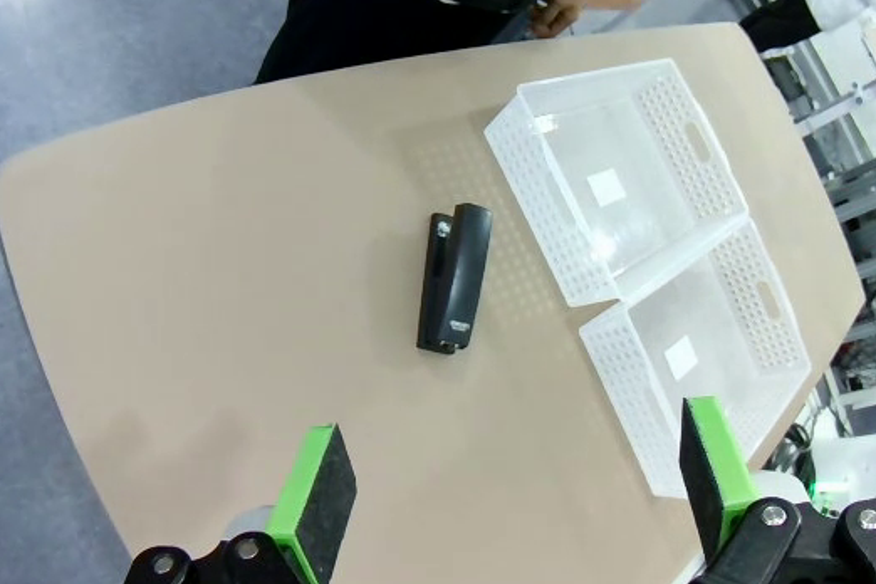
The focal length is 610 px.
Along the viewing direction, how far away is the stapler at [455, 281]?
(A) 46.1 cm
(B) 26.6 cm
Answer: A
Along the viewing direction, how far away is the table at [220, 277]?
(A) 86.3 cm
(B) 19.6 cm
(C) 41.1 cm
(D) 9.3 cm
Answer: C
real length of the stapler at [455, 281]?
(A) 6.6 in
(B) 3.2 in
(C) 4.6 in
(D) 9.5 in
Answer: C
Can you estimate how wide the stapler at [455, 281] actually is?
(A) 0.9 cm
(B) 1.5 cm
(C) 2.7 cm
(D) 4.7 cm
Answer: D
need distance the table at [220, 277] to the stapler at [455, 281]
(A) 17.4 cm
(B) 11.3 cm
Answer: A
